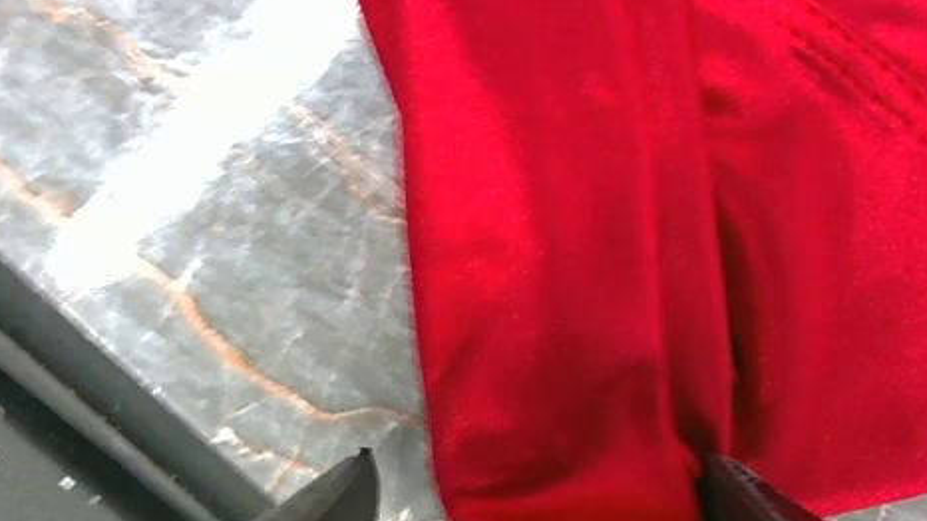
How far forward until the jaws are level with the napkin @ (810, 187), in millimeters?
approx. 42 mm
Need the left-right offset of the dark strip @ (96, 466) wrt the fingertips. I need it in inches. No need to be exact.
left 4 in
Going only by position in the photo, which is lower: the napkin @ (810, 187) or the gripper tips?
the gripper tips
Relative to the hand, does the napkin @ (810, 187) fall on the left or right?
right
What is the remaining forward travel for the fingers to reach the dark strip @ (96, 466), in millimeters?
approx. 7 mm
